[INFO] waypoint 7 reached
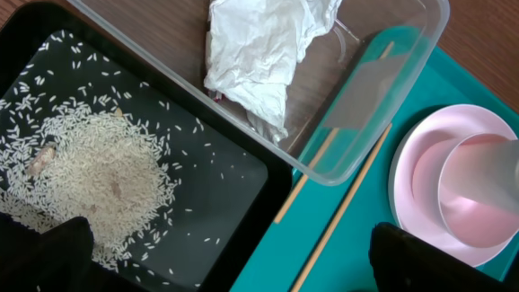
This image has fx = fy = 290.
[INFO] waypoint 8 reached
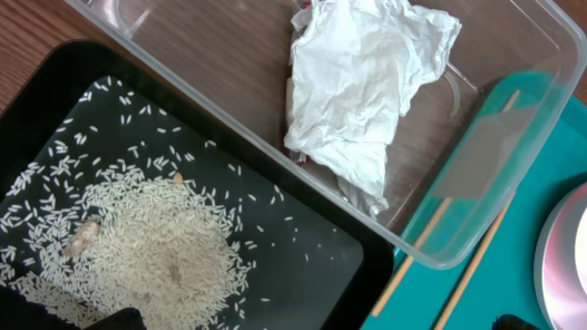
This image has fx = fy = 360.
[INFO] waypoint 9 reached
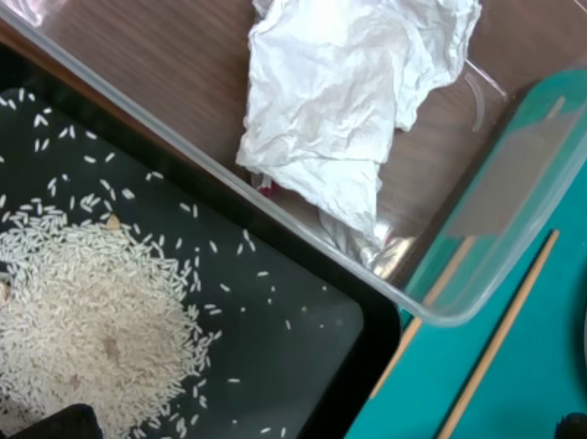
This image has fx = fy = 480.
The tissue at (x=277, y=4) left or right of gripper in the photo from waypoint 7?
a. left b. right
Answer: b. right
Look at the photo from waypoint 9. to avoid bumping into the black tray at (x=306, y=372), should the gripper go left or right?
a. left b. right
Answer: b. right
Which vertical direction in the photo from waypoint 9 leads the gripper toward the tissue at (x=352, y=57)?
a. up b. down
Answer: a. up
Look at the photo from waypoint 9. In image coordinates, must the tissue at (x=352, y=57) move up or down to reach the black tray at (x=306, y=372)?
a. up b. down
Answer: b. down
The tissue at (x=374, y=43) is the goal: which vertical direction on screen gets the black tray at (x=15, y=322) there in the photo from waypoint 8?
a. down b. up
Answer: b. up
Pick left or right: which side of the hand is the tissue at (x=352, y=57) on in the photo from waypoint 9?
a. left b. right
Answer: b. right
